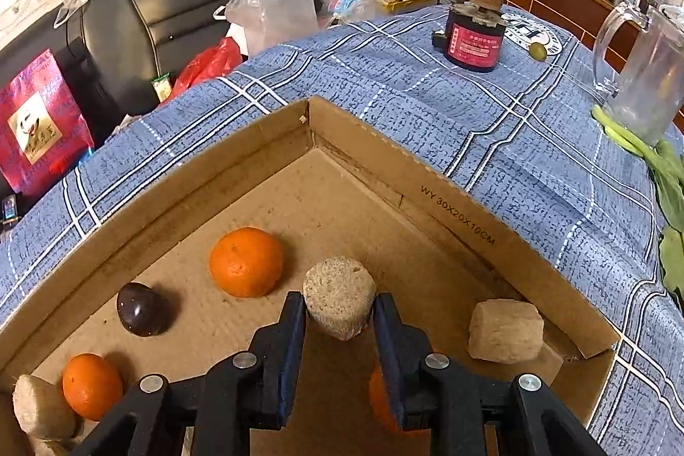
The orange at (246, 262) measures 3 centimeters across.
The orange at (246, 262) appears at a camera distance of 12 centimeters.
